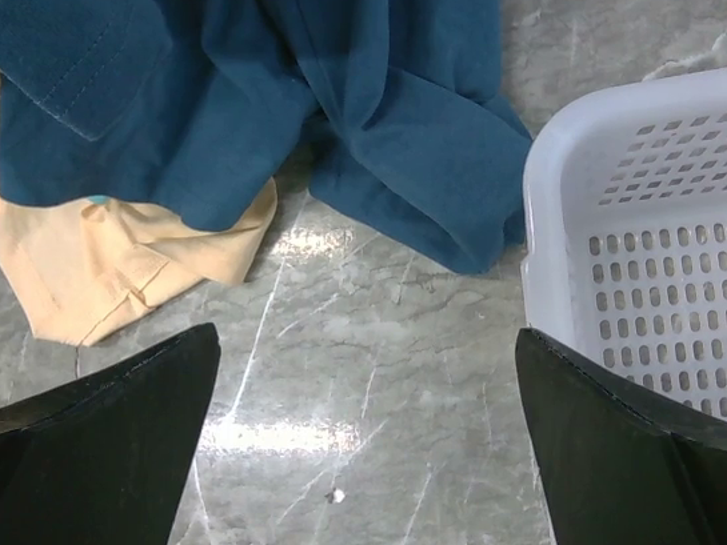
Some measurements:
the camera and the surface at (55, 239) less than 0.2 m apart? Return a boolean.
false
Check: the surface at (236, 292) nearer than 0.1 m to camera? Return a boolean.
false
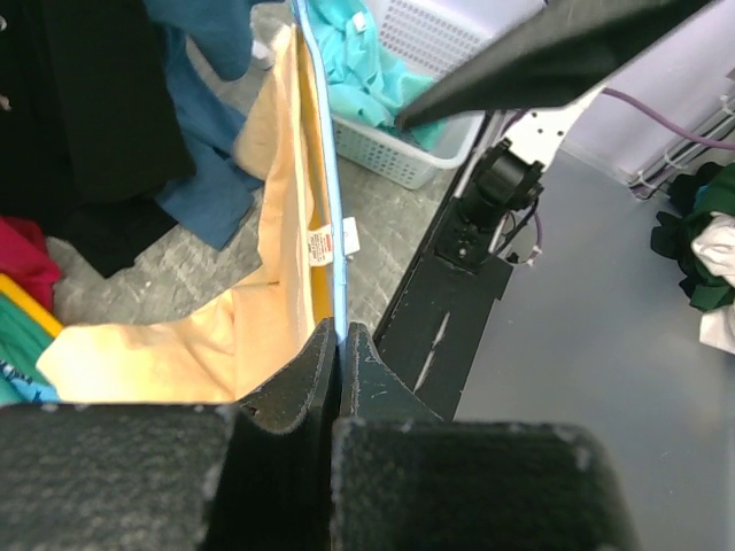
the camera and the surface at (98, 111) less than 0.7 m apart? Return a boolean.
true
Check: the surface at (466, 335) nearer than 1 m to camera? Return a boolean.
true
